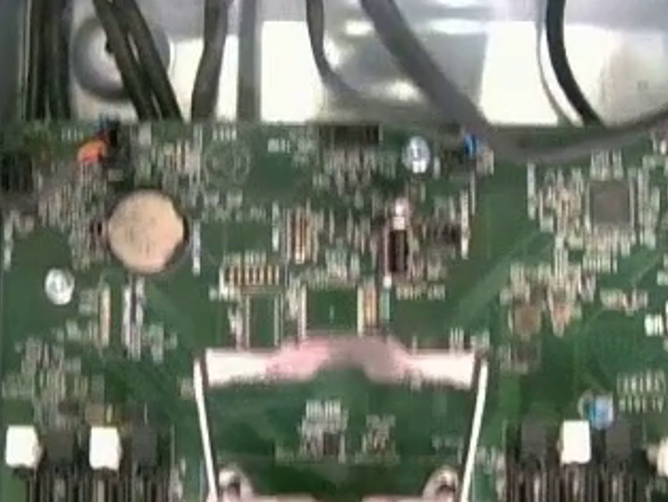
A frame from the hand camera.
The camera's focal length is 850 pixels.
<question>What's the z-distance of the surface at (505, 443) from the camera?</question>
<answer>Depth: 220 mm.</answer>
<question>How far is the surface at (426, 390) from where the picture was taken?</question>
<answer>Roughly 221 mm.</answer>
<question>what is distance of the surface at (415, 262) to the camera</question>
<answer>Looks like 224 mm.</answer>
<question>From the camera's point of view, is the surface at (309, 294) more than 100 mm away? Yes or no?</question>
<answer>Yes</answer>
<question>How far does the surface at (315, 54) lie from the point of view of this shot?</question>
<answer>228 mm from the camera.</answer>
<question>Give me the depth of the surface at (301, 43).</question>
<answer>It's roughly 242 mm from the lens.</answer>
